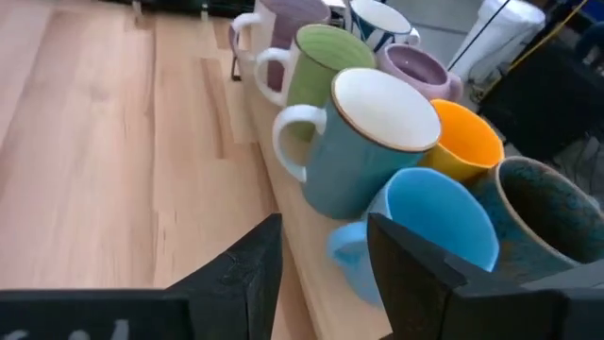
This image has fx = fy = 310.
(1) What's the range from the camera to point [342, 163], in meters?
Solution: 0.243 m.
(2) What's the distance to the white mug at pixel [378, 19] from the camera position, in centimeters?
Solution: 36.7 cm.
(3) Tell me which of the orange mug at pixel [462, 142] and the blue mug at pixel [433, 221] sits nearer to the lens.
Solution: The blue mug.
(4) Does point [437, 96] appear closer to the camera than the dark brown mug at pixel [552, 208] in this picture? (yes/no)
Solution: No.
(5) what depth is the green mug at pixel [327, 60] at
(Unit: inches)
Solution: 12.1 in.
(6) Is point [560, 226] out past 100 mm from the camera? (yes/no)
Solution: Yes.
